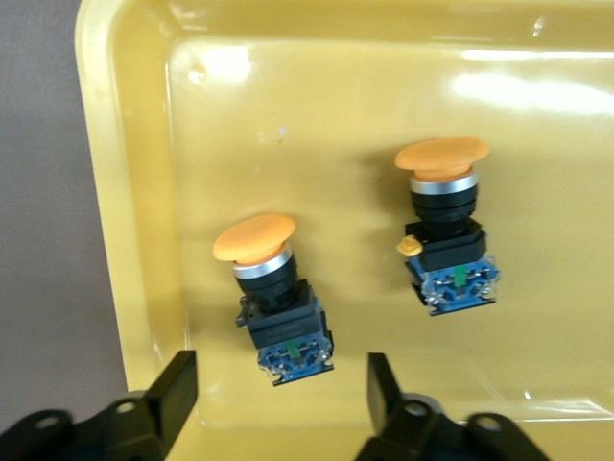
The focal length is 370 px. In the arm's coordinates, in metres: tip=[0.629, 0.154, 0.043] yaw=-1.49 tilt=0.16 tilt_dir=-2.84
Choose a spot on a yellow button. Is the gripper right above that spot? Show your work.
Yellow button: at (254, 240)
Going straight down, the gripper lands at: (285, 348)
Gap right in the image: about -0.012 m
Gap up in the image: about 0.054 m
Image right, in the arm's axes = (cos(yaw), sin(yaw)) = (cos(-1.49), sin(-1.49)) = (0.081, -0.997)
Image up, in the arm's axes = (-sin(yaw), cos(yaw)) = (0.997, 0.081)
Move = gap right * image right + gap up * image up = -0.012 * (0.081, -0.997) + 0.054 * (0.997, 0.081) = (0.053, 0.016) m
Goal = tip + move = (0.629, 0.154) + (0.053, 0.016) = (0.682, 0.170) m
Length of the move = sqrt(0.053^2 + 0.016^2) = 0.055 m
Lined up (within 0.02 m)? 0.055 >= 0.02, so no
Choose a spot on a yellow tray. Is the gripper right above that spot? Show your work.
Yellow tray: at (233, 110)
Going straight down, the gripper lands at: (285, 348)
Gap right in the image: about -0.021 m
Gap up in the image: about 0.110 m
Image right, in the arm's axes = (cos(yaw), sin(yaw)) = (cos(-1.49), sin(-1.49)) = (0.081, -0.997)
Image up, in the arm's axes = (-sin(yaw), cos(yaw)) = (0.997, 0.081)
Move = gap right * image right + gap up * image up = -0.021 * (0.081, -0.997) + 0.110 * (0.997, 0.081) = (0.108, 0.030) m
Goal = tip + move = (0.629, 0.154) + (0.108, 0.030) = (0.737, 0.184) m
Length of the move = sqrt(0.108^2 + 0.030^2) = 0.112 m
Lined up (within 0.02 m)? 0.112 >= 0.02, so no
